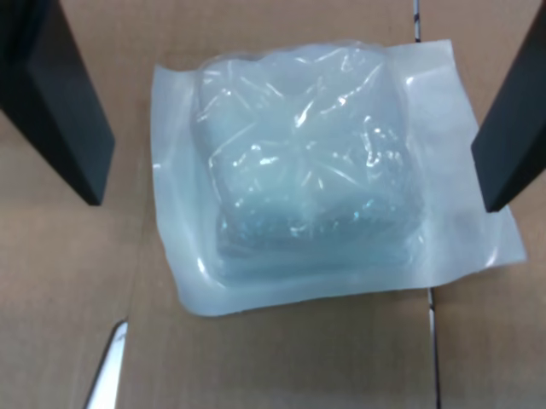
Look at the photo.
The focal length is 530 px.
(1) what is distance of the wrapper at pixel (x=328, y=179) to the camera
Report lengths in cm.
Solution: 11.9 centimeters
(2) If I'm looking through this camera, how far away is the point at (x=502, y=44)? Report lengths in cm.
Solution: 16.4 centimeters
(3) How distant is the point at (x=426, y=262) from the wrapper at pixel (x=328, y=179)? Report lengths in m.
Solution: 0.034 meters
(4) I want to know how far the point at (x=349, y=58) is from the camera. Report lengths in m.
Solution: 0.134 meters
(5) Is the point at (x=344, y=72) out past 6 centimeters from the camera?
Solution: yes
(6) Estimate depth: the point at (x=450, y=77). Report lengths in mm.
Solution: 152 millimeters
